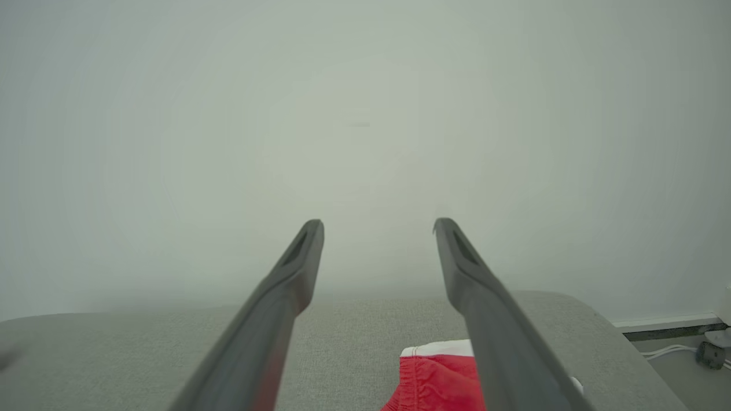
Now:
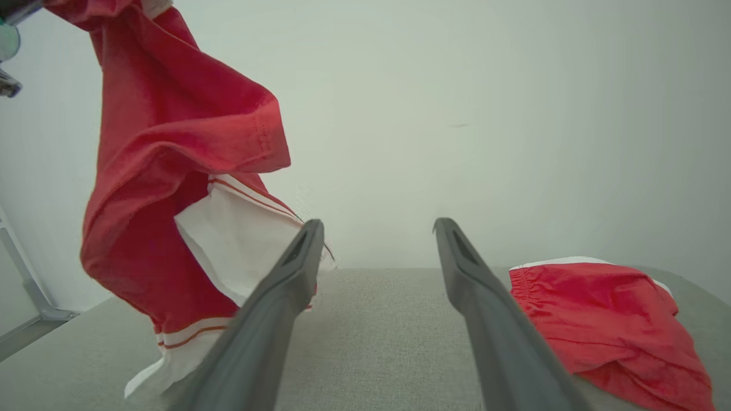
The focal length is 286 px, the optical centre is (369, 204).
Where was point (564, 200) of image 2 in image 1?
[482, 209]
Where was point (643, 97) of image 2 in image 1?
[588, 98]
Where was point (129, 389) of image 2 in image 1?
out of view
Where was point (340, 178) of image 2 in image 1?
[213, 169]
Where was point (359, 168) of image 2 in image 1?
[238, 158]
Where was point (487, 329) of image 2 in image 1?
on the gripper
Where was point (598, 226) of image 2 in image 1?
[514, 237]
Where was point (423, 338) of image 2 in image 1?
out of view
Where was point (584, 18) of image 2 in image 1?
out of view
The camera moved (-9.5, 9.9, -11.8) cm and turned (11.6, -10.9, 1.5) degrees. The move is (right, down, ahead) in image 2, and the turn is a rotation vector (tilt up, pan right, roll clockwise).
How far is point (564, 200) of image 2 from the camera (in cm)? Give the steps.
Match in image 1: (482, 209)
Lens distortion: small
With the camera's turn undone = (482, 209) rotated by (-11.6, 10.9, -1.5) degrees = (556, 268)
Disparity in y = 268 − 200 = 68 px
Pixels from centre = 268 − 204 = 64 px
Depth = (focal length × move down − pixels from centre × move ahead) / disparity = (286 × 9.9 − 64 × (-11.8)) / 68 = (2831.4 − (-755.2)) / 68 = 3586.6 / 68 = 52.7 cm
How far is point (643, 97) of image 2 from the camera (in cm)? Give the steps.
Match in image 1: (588, 98)
Lens distortion: too large to triangulate
Depth ≈ 45.6 cm
